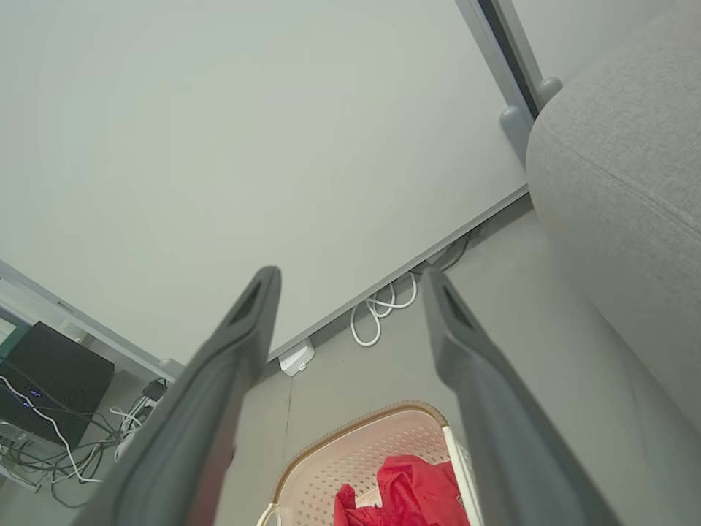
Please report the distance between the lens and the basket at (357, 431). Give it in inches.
19.7
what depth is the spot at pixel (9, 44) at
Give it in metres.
0.505
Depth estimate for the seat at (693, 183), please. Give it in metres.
0.207
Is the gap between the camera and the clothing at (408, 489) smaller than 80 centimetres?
yes
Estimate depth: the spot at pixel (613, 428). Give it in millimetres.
434
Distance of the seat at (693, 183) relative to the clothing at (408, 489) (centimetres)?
41.3
